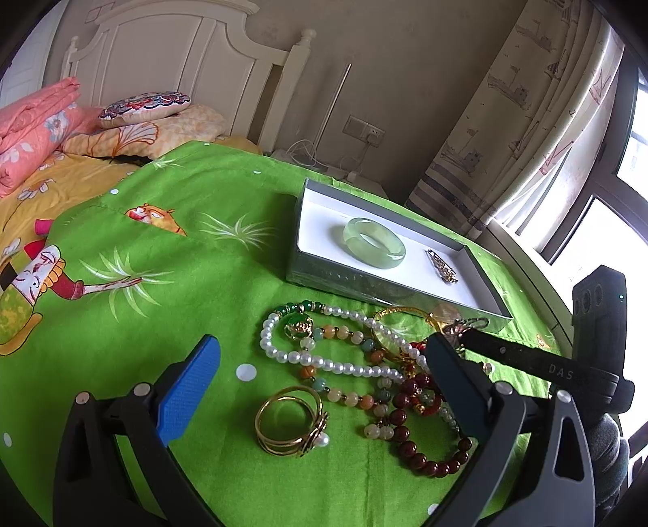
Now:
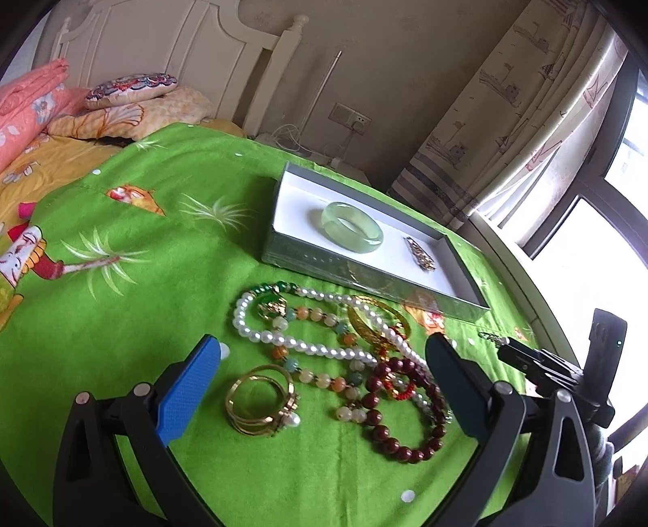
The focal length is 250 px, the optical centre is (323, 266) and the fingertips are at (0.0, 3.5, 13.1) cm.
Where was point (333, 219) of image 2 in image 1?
[355, 236]
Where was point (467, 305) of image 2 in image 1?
[490, 315]
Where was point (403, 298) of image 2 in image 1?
[427, 312]
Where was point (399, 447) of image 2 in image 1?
[426, 462]
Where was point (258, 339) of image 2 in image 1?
[286, 360]
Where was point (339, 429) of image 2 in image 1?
[367, 446]
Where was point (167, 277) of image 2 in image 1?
[191, 298]
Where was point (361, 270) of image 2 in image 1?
[385, 286]
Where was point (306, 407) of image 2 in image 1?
[334, 426]
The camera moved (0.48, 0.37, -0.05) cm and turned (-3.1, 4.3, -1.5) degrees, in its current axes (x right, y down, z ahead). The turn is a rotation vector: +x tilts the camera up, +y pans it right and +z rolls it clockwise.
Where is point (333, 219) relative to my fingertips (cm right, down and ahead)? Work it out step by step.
Same point in image 1: (355, 236)
Lens distortion: small
With the camera's turn undone = (355, 236) rotated by (3.1, -4.3, 1.5) degrees = (337, 223)
Parallax in x = 337 - 333 = 4 px, too small to triangulate
Estimated depth ≈ 26.4 cm
Right of the camera = (x - centre x) * depth / focal length = (333 - 323) * 26.4 / 250 = 1.1 cm
Down from the camera = (y - centre y) * depth / focal length = (219 - 266) * 26.4 / 250 = -5.0 cm
Offset = (right, down, depth) - fingertips = (1.1, -5.0, 26.4) - (0.0, 3.5, 13.1) = (1.1, -8.5, 13.3) cm
Between the fingers? no
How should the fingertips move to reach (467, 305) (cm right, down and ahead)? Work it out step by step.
Same point in image 1: (490, 315)
Lens distortion: too large to triangulate
Estimated depth ≈ 25.9 cm
Right of the camera ≈ 17.2 cm
Down from the camera ≈ 4.5 cm
Offset = (right, down, depth) - fingertips = (17.2, 4.5, 25.9) - (0.0, 3.5, 13.1) = (17.2, 1.0, 12.8) cm
Between the fingers? no
